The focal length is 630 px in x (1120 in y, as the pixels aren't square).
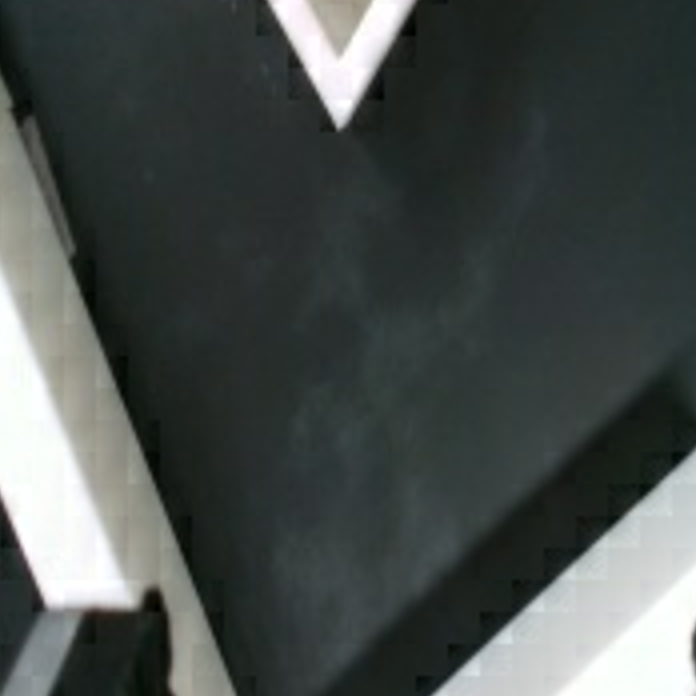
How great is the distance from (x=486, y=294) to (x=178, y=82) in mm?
93

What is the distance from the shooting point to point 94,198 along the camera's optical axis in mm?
184

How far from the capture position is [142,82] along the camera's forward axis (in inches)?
7.07

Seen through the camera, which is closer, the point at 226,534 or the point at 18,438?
the point at 18,438

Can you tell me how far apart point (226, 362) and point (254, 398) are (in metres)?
0.010

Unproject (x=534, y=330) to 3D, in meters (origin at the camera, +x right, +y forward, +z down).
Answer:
(0.055, 0.182, -0.003)

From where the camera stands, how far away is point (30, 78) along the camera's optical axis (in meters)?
0.181

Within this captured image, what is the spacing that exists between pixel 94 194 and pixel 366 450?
0.088 m

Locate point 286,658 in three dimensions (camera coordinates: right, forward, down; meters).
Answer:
(-0.019, 0.199, 0.054)

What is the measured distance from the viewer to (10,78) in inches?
7.15

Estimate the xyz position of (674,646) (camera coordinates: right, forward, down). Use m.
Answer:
(0.088, 0.168, 0.045)

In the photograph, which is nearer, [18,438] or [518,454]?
[18,438]

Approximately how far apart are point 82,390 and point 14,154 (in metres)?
0.041

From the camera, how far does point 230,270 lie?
18.5cm

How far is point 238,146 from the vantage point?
7.09 inches

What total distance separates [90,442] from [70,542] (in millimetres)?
15

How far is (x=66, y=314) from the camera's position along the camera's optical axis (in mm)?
177

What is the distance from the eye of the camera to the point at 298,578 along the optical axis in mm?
196

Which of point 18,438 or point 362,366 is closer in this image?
point 18,438

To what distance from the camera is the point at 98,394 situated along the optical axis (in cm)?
18.0

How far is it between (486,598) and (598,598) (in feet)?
0.109
